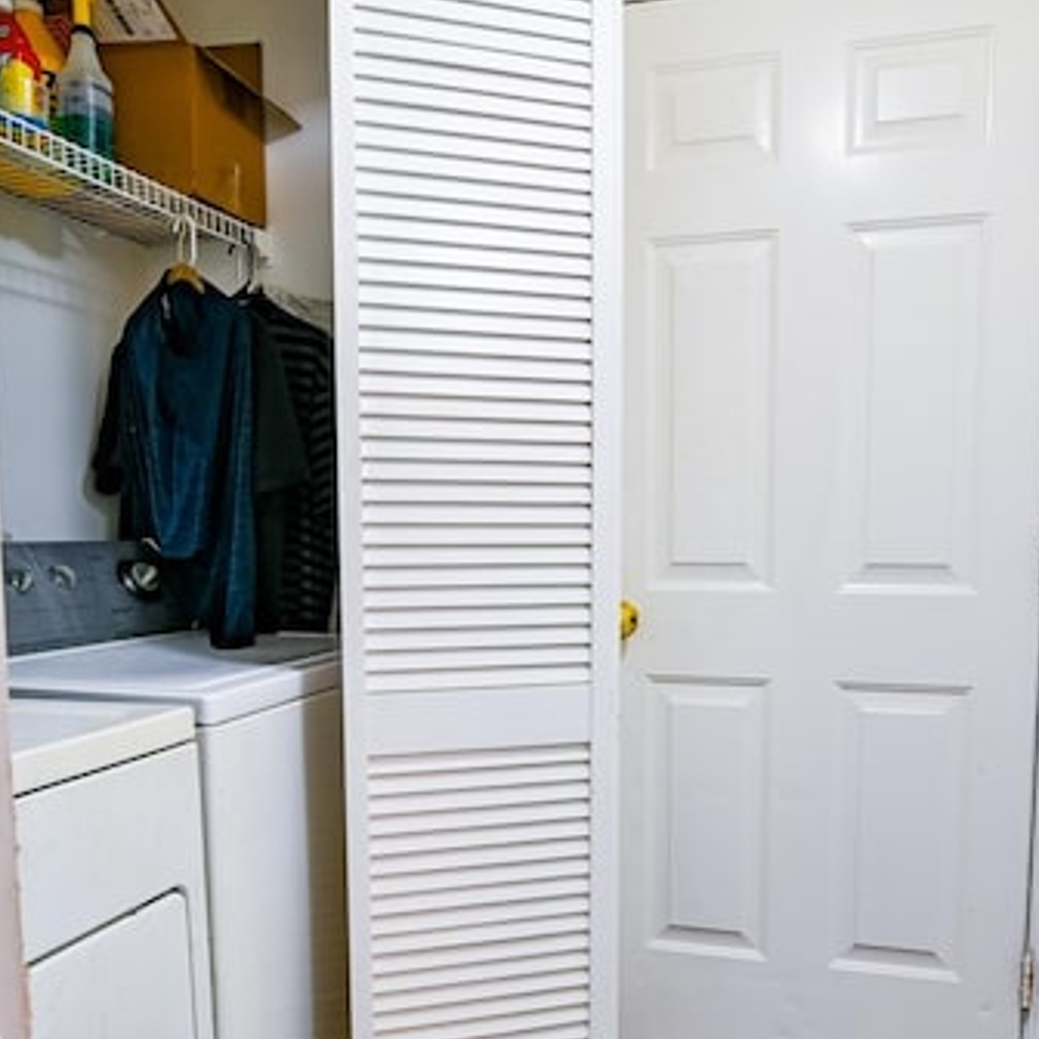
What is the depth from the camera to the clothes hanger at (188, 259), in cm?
176.9
